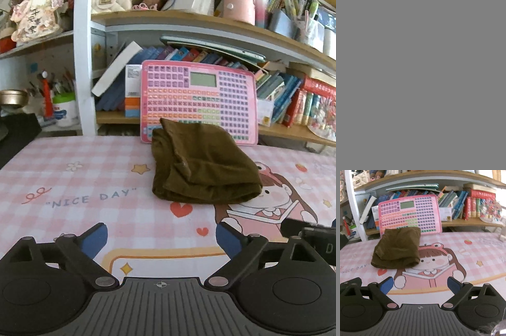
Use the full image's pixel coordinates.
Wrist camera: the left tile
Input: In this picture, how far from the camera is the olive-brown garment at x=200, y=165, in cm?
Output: 29.6 centimeters
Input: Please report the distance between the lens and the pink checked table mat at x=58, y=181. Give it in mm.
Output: 320 millimeters
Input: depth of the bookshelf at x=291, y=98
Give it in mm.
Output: 521 millimeters
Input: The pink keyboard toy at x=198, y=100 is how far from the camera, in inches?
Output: 18.0 inches
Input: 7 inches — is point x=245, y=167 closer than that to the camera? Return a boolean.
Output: false
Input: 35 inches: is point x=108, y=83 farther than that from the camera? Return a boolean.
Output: false
